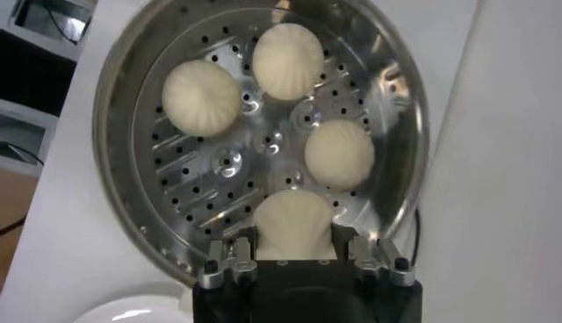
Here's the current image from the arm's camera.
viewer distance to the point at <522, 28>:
52 centimeters
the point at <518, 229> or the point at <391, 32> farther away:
the point at <518, 229>
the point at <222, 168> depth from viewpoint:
31 centimeters
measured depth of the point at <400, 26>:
49 centimeters
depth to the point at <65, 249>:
43 centimeters
